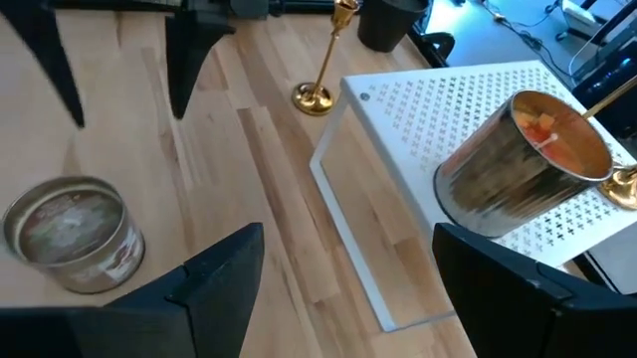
In gripper coordinates, the offset from the fingertips to the metal tin candle seen at <533, 158> is 4 inches to the right, 0 inches up and 3 inches forward.
Only counting the approach direction, the candlestick seen at <313, 98> is forward of the fingertip plane by 16 inches.
From the hand's current position, the candlestick seen at <313, 98> is to the left.
